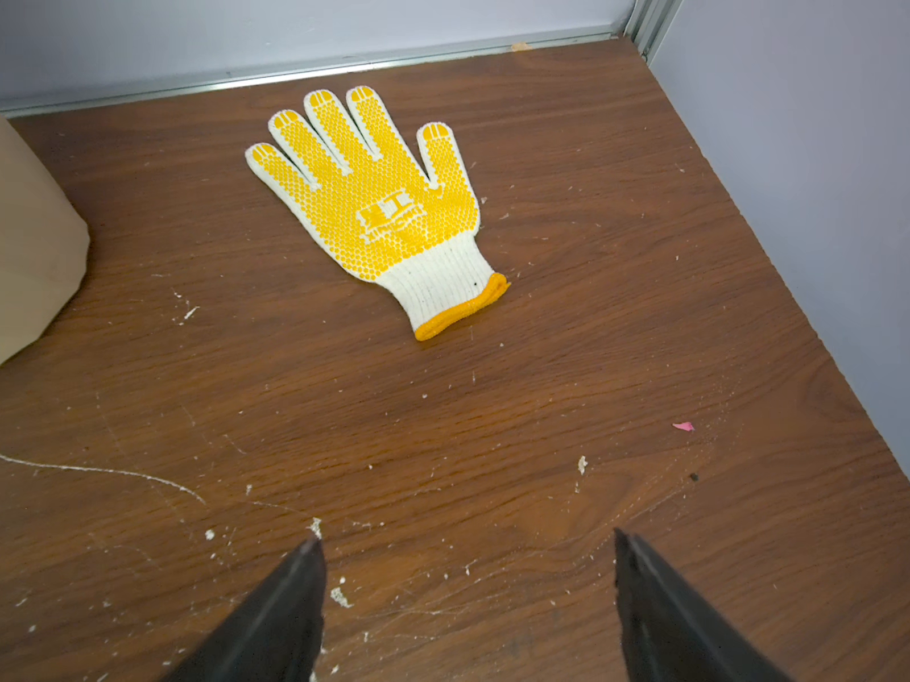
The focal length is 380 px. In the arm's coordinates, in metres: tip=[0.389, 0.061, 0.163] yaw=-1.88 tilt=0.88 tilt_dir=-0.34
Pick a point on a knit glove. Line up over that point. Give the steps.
Knit glove: at (369, 201)
Going straight down, the gripper lands at: (451, 540)
Gap right in the picture: about -0.067 m
Gap up in the picture: about 0.220 m
Picture right, in the arm's axes = (cos(yaw), sin(yaw)) = (cos(-1.88), sin(-1.88)) = (-0.304, -0.953)
Picture up, in the arm's axes = (-sin(yaw), cos(yaw)) = (0.953, -0.304)
Move = gap right * picture right + gap up * picture up = -0.067 * (-0.304, -0.953) + 0.220 * (0.953, -0.304) = (0.230, -0.003) m
Goal = tip + move = (0.389, 0.061) + (0.230, -0.003) = (0.619, 0.058) m
Distance to move = sqrt(0.230^2 + (-0.003)^2) = 0.230 m
Lined up already (within 0.02 m)? 0.230 >= 0.02, so no
